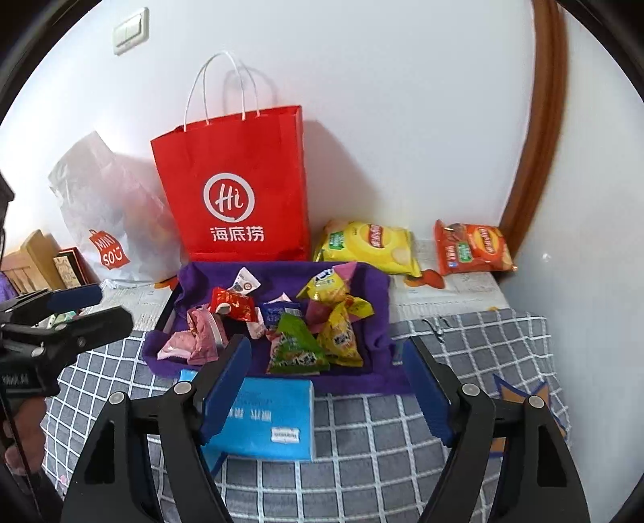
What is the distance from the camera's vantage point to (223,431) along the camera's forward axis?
191 mm

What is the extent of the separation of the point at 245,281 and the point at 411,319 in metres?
0.266

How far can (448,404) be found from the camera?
6.3 centimetres

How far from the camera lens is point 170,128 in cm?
33.2

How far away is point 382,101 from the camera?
1.097 feet

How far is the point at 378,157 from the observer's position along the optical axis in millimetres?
407

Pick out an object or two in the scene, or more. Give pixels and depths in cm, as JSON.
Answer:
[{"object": "checked cloth", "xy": [402, 462], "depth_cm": 21.0}, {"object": "green packet", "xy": [295, 346], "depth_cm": 25.9}, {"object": "red paper bag", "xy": [238, 184], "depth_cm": 32.3}, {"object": "orange chip bag", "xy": [472, 249], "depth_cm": 44.0}, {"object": "big yellow chip bag", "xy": [370, 246], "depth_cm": 43.3}]

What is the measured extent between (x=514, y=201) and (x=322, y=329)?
1.653 feet

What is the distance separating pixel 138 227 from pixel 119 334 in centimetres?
33.0

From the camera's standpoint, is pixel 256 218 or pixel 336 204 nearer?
pixel 256 218

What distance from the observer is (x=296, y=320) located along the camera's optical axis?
281 mm

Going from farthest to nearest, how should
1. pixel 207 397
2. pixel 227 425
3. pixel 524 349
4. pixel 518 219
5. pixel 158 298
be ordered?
pixel 518 219 > pixel 158 298 > pixel 524 349 > pixel 227 425 > pixel 207 397

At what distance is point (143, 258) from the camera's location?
36.3 centimetres

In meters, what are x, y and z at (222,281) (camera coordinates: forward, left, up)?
(0.414, 0.185, -0.013)

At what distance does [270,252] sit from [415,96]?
1.213 feet

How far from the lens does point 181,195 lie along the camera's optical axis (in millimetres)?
329

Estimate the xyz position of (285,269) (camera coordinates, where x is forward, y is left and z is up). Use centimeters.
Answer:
(41.1, 6.9, 0.8)

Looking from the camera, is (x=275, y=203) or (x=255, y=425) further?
(x=275, y=203)
